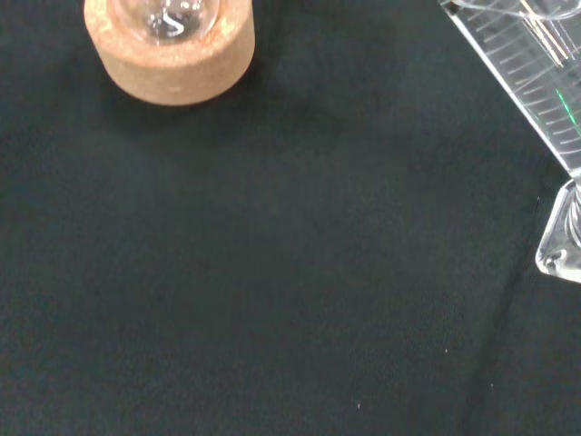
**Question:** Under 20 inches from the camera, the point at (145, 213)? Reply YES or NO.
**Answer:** YES

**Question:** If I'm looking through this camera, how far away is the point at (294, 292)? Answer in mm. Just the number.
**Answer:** 242

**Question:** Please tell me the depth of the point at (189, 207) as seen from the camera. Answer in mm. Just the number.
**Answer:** 257

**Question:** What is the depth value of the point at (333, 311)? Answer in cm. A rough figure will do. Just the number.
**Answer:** 24

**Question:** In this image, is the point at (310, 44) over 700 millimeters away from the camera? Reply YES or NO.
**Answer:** NO

